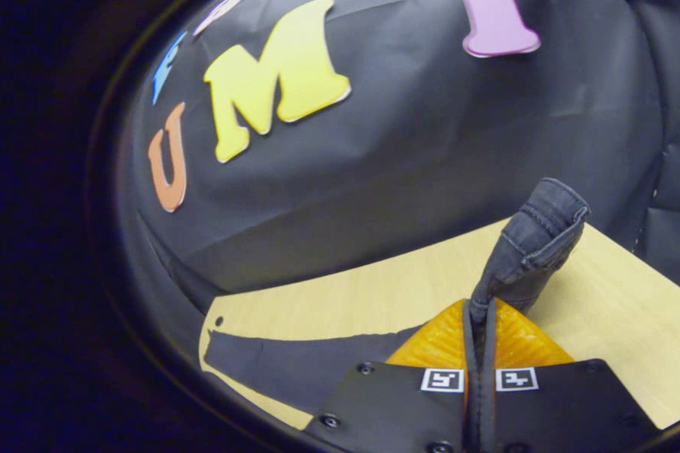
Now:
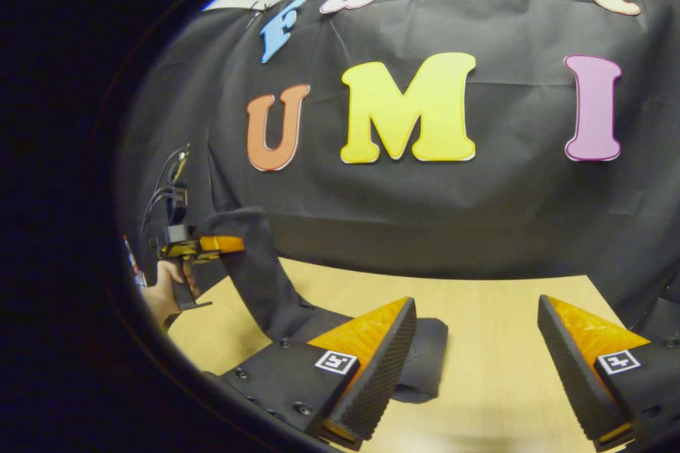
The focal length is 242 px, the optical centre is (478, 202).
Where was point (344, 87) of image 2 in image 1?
[207, 86]
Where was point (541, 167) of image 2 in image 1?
[440, 75]
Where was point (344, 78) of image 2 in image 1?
[206, 77]
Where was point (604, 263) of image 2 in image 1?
[571, 176]
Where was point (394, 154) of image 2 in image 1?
[263, 129]
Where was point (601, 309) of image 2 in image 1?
[594, 237]
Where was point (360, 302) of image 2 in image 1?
[300, 321]
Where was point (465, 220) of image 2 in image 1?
[369, 175]
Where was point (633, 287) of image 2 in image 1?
[617, 199]
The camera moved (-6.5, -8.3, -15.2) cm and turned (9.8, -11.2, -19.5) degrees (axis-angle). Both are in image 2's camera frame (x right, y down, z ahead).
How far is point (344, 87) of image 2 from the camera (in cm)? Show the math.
In image 1: (207, 86)
Lens distortion: too large to triangulate
Depth by eye ~ 50.3 cm
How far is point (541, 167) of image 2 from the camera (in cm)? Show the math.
In image 1: (440, 75)
Lens distortion: too large to triangulate
Depth by eye ~ 55.6 cm
